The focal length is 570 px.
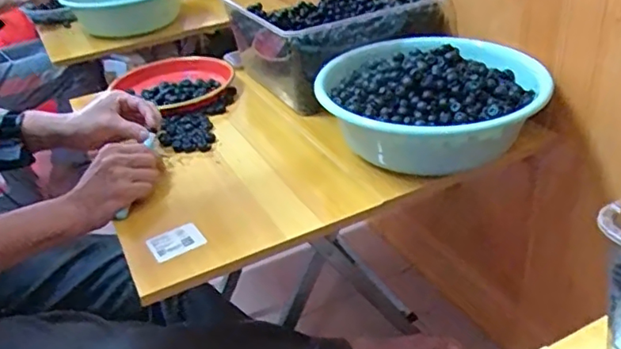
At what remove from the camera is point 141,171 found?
2.402 feet

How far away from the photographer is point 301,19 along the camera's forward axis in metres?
1.145

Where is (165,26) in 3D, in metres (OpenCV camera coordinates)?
(-0.411, -0.418, 1.613)

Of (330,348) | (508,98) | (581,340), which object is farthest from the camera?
(330,348)

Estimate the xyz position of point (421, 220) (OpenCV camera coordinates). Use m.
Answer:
(0.254, 0.106, 1.301)

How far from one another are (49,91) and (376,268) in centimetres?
105.7

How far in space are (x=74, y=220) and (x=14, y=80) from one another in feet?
3.429

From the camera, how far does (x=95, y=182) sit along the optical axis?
698 millimetres

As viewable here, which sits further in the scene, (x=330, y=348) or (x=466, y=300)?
(x=466, y=300)

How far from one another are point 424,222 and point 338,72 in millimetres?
570

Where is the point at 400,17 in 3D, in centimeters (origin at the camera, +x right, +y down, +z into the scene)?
(14.7, -25.8, 93.3)

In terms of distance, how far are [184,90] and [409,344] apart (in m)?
0.586

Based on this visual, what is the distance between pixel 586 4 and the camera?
0.698 meters

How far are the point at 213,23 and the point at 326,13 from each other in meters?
0.705

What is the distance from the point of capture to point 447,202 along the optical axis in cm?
125.5

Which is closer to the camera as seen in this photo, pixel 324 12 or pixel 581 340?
pixel 581 340

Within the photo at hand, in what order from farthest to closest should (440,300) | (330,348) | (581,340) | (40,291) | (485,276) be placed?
(440,300) > (485,276) > (330,348) > (40,291) > (581,340)

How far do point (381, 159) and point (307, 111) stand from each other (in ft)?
0.631

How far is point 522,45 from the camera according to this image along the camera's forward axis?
83.3cm

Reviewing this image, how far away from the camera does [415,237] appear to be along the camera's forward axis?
1.318m

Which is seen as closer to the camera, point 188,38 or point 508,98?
point 508,98

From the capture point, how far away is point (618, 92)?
27.53 inches

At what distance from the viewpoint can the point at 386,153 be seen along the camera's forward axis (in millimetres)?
774
